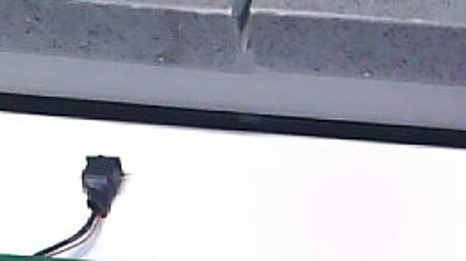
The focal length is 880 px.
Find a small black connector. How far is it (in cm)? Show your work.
Position in the image: (102, 176)
Edges: (91, 209), (108, 158)
Apparent span = √((108 - 91)² + (209 - 158)²) = 54 px
Real span ≈ 3.3 cm
Depth = focal length × real span / apparent span = 880 × 3.3 / 54 = 53.8 cm
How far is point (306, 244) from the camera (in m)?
0.50
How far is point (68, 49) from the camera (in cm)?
52.8
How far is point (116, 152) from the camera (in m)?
0.55
